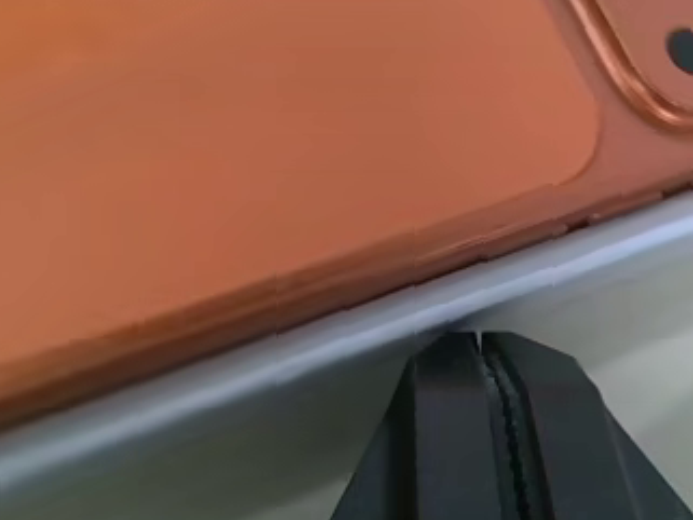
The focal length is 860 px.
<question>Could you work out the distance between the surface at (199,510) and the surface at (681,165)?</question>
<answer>approximately 6.4 cm</answer>
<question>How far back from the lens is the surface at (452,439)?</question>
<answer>approximately 6.8 cm</answer>
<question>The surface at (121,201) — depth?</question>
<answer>approximately 8.0 cm</answer>
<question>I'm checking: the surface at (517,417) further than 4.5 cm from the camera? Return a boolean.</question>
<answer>true</answer>
